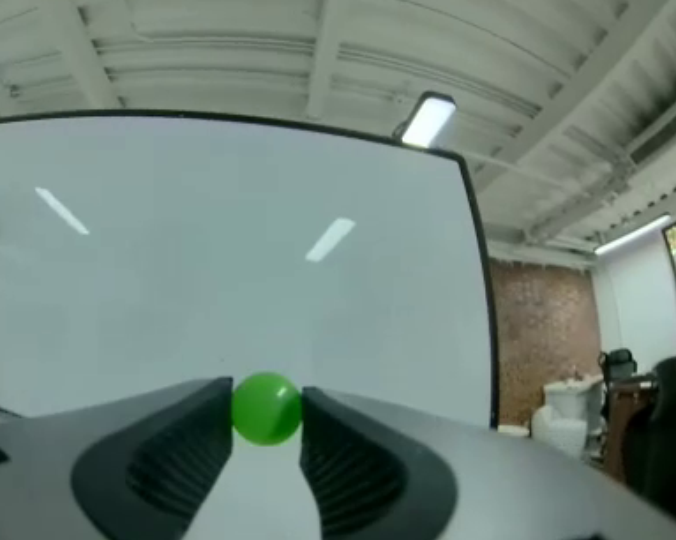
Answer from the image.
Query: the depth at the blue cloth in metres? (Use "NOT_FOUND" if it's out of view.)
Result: NOT_FOUND
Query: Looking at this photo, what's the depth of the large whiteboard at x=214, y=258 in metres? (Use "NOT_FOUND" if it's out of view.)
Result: 0.33 meters
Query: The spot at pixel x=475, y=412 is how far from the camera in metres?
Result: 0.39 meters
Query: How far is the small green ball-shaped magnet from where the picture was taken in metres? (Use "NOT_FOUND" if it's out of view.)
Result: 0.10 meters
